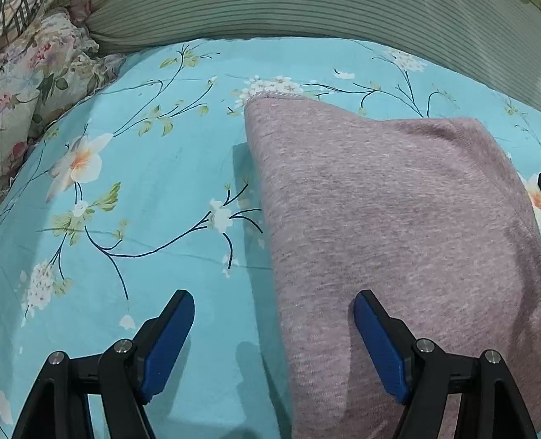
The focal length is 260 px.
nearest pick (point (481, 241), point (371, 399)) ... point (371, 399)
far object point (79, 257) vs point (435, 333) ... point (79, 257)
point (194, 68) depth (centimetres) ... 31.3
3D distance between point (470, 148) and point (435, 333) (centimetres) ... 18.1
